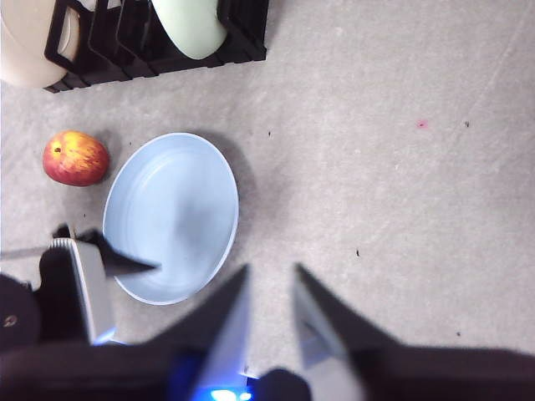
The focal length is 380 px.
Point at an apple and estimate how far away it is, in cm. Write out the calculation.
Location: (75, 158)
Endpoints: (69, 185), (82, 133)
Size in the image = √((82 − 69)² + (185 − 133)²) = 54 px
Physical size ≈ 7.0 cm
Distance = focal length × physical size / size in the image = 380 × 7.0 / 54 = 49.3 cm
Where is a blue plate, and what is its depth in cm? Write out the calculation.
Location: (171, 209)
Endpoints: (151, 140), (193, 293)
Size in the image = √((193 − 151)² + (293 − 140)²) = 159 px
Physical size ≈ 19.7 cm
Distance = focal length × physical size / size in the image = 380 × 19.7 / 159 = 47.1 cm
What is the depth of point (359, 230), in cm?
35.9
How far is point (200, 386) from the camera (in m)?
0.066
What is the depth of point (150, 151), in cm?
48.2
